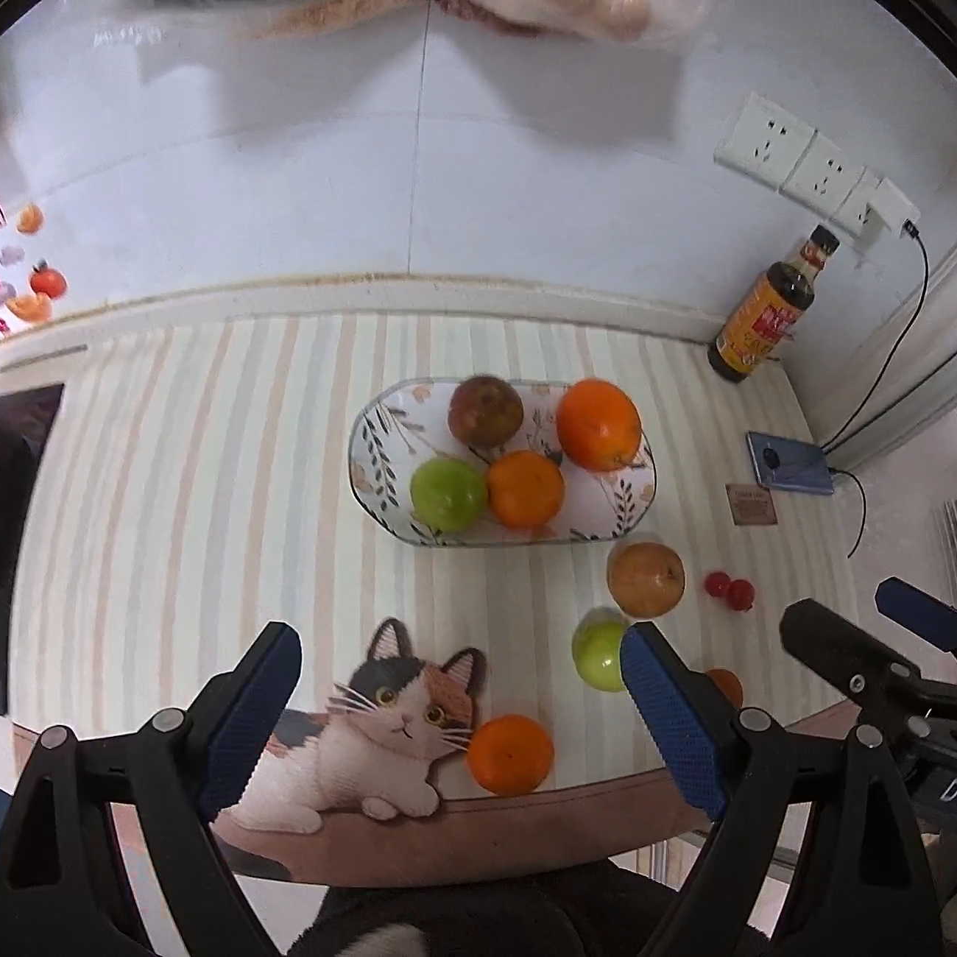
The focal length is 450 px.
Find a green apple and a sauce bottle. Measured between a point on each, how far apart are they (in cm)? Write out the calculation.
Green apple: pixel (449, 492), depth: about 33.4 cm
Sauce bottle: pixel (765, 318), depth: about 39.3 cm
Difference in the image plane: about 40.7 cm
Depth difference = 39.3 - 33.4 = 5.9 cm
Total distance = sqrt(difference in the image plane^2 + depth difference^2) = sqrt(40.7^2 + 5.9^2) = 41.1 cm
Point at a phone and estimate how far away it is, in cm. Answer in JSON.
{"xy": [790, 464], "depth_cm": 45.4}
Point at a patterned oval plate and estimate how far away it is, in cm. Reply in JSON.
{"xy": [372, 449], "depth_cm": 38.4}
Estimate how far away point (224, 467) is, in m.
0.379
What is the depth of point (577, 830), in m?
0.294
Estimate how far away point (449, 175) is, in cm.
32.0
